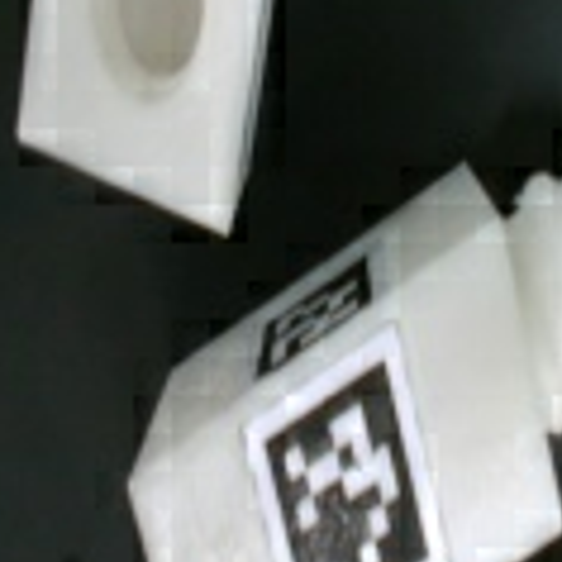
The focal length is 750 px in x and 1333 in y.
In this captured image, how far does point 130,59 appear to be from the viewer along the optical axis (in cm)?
11.5

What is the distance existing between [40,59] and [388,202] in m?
0.062

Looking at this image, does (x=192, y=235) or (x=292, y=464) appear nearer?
(x=292, y=464)

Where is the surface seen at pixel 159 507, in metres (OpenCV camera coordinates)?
(-0.018, 0.019, 0.117)

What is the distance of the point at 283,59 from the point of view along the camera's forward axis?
0.137m

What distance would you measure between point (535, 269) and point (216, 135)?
5.2 centimetres

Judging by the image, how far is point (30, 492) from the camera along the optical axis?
0.150 m

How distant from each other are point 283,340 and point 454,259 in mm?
31

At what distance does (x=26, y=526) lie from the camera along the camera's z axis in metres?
0.151

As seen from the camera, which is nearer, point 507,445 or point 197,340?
point 507,445

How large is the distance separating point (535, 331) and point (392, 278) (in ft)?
0.077

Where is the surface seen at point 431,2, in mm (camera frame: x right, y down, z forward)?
(27, -29, 134)

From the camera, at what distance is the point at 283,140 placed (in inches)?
5.48

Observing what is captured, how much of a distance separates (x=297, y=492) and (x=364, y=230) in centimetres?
3.6

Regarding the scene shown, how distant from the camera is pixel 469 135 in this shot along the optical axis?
0.449 feet

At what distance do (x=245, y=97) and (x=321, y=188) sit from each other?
0.034 meters

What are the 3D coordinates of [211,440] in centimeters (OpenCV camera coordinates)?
(-1.0, 1.4, 11.6)

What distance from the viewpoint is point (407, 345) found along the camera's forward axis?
0.112 meters

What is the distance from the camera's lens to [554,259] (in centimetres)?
11.6

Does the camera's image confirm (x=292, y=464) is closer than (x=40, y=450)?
Yes

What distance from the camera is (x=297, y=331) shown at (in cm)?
12.6
